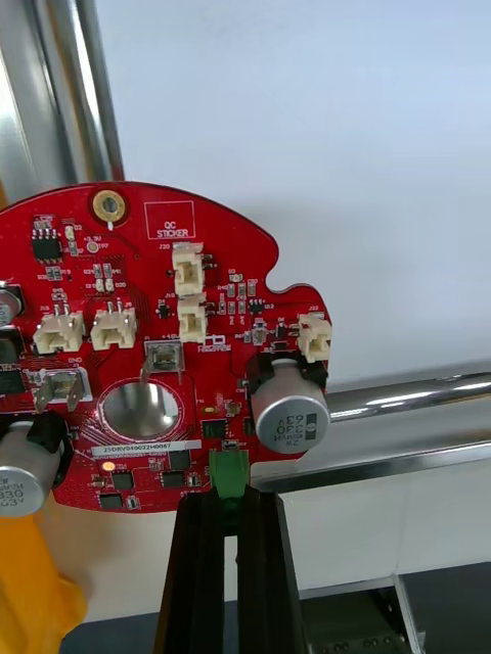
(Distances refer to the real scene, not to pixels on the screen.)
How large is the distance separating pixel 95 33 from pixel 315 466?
0.186 meters

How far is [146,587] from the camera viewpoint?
9.66 inches

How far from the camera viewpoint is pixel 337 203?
15.9 cm

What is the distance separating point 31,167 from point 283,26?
9.5cm

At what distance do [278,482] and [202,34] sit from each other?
17.6 centimetres

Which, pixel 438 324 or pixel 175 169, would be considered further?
pixel 438 324

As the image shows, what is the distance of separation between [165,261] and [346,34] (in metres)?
0.107

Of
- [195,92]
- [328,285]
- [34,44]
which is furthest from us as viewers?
[328,285]

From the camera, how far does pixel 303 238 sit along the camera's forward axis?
6.46 inches

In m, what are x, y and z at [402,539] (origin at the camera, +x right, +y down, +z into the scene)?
(0.105, 0.140, 0.250)

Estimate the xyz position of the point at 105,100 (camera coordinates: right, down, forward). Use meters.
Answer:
(-0.044, -0.074, 0.137)

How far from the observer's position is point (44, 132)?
0.401 ft

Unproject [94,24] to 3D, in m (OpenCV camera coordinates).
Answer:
(-0.045, -0.094, 0.127)

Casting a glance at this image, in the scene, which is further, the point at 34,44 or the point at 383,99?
the point at 383,99

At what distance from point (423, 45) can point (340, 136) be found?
0.040 meters

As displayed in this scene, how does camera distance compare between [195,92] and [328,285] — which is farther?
[328,285]

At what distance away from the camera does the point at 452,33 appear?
0.455 feet

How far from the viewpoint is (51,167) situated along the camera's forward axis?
0.412ft

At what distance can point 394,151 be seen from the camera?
153mm

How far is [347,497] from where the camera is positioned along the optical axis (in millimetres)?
229

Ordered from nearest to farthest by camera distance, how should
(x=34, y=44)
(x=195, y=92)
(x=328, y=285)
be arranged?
(x=34, y=44) < (x=195, y=92) < (x=328, y=285)

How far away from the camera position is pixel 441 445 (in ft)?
0.614

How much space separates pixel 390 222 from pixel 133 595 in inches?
10.26
